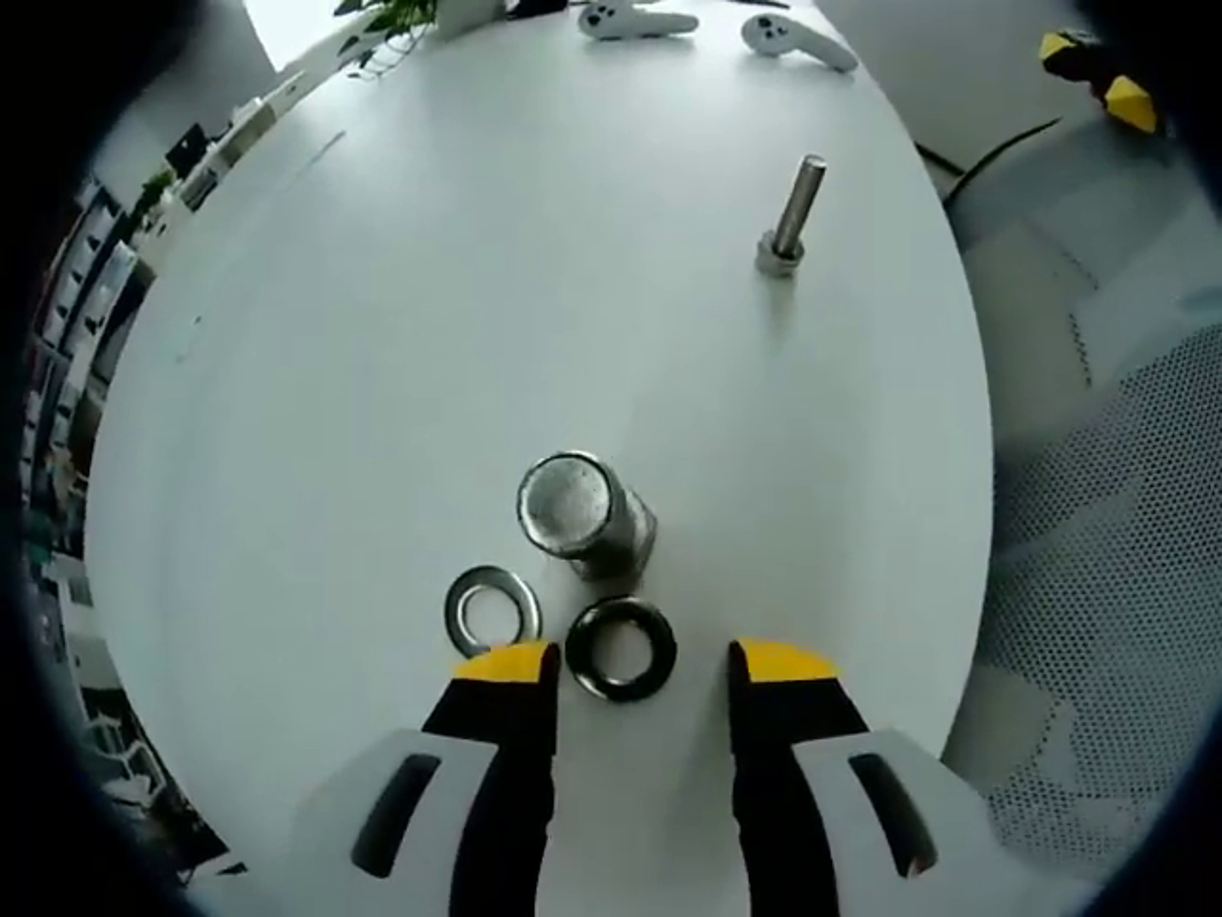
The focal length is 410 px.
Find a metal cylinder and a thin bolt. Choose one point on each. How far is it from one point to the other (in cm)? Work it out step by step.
Metal cylinder: at (579, 514), depth: about 7.0 cm
Thin bolt: at (812, 167), depth: about 10.0 cm
Offset in the image plane: about 13.0 cm
Depth offset = 10.0 - 7.0 = 3.0 cm
Total distance = sqrt(offset in the image plane^2 + depth offset^2) = sqrt(13.0^2 + 3.0^2) = 13.3 cm
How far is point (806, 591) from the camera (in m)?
0.13
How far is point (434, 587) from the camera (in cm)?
13.1
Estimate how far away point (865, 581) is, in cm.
12.9
